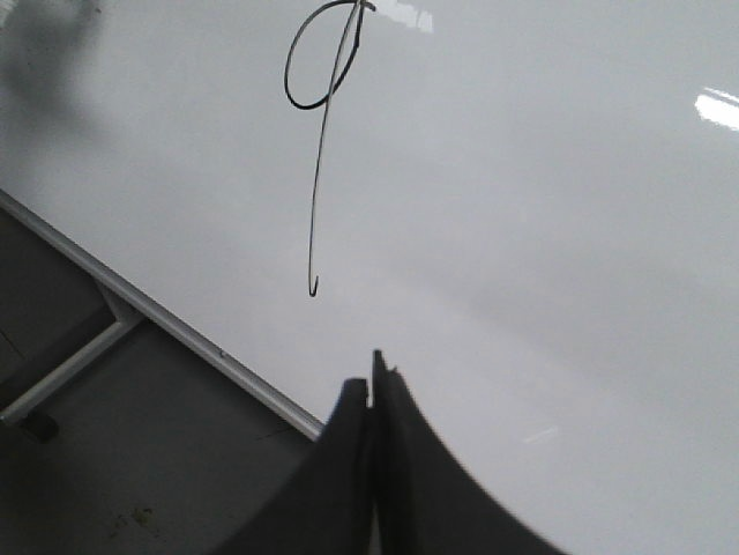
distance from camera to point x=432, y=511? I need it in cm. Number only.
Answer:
7
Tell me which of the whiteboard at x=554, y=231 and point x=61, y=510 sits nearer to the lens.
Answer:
whiteboard at x=554, y=231
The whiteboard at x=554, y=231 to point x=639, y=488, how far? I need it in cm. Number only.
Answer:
14
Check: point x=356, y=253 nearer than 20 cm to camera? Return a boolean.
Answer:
False
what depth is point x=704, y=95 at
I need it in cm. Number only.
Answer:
27
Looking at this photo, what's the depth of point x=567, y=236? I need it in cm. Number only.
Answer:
31
